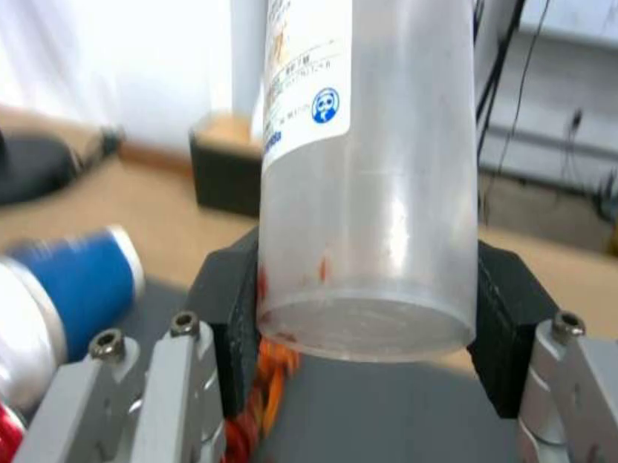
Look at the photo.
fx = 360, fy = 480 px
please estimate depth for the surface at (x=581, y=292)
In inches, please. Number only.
17.0

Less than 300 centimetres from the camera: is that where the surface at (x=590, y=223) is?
Yes.

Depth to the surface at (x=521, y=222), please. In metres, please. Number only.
1.952

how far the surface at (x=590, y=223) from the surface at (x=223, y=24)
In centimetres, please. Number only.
232.3

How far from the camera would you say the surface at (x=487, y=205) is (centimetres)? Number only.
202.4

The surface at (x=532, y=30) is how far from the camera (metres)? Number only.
1.947

